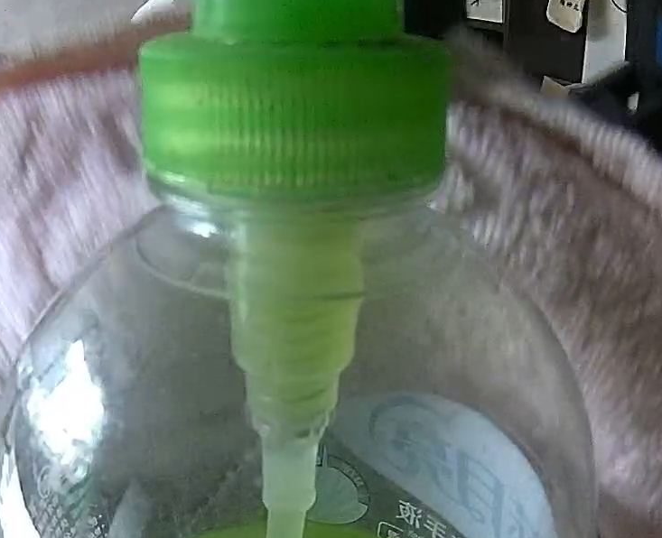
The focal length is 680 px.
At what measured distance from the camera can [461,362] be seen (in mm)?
86

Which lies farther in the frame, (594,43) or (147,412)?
(594,43)

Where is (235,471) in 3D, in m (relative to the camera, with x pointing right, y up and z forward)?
(-0.011, -0.024, 0.077)

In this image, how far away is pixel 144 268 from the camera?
85 mm

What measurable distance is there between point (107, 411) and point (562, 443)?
64 mm

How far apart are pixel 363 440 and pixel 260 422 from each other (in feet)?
0.042

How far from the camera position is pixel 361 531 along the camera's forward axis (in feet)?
0.253

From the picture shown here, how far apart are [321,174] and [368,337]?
0.021m

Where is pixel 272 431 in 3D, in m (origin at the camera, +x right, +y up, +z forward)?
(-0.007, -0.019, 0.078)

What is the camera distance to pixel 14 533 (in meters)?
0.082

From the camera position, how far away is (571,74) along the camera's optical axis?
2.549 meters

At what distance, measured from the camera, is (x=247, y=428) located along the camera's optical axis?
78 mm

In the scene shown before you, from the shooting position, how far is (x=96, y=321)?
85 millimetres

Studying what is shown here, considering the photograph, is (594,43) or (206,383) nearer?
(206,383)

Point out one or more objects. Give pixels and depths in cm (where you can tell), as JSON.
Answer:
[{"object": "green pump cap", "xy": [295, 94], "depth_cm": 7.1}, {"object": "round clear soap bottle", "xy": [290, 517]}]

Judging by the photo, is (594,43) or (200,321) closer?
(200,321)

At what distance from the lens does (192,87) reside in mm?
73

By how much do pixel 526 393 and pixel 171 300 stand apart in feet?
0.162
